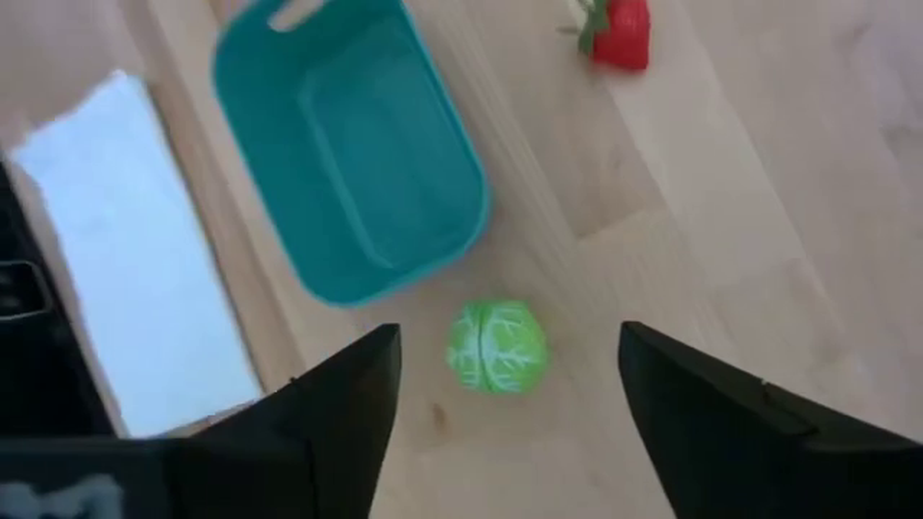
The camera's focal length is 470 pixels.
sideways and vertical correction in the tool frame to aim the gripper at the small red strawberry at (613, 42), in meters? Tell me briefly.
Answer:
Move 0.057 m to the right and 0.075 m up.
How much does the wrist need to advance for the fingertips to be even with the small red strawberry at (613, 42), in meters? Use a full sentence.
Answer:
In the pointing direction, the distance still to close between the jaws and the small red strawberry at (613, 42) is 0.135 m.
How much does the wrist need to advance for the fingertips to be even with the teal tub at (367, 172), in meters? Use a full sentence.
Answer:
In the pointing direction, the distance still to close between the jaws and the teal tub at (367, 172) is 0.179 m.
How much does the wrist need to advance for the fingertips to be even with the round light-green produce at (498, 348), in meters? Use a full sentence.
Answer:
In the pointing direction, the distance still to close between the jaws and the round light-green produce at (498, 348) is 0.096 m.
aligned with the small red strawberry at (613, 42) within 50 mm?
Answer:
No.
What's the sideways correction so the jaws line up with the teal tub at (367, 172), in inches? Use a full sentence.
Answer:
The left/right gap between the gripper fingers and the teal tub at (367, 172) measures 2.7 in to the left.
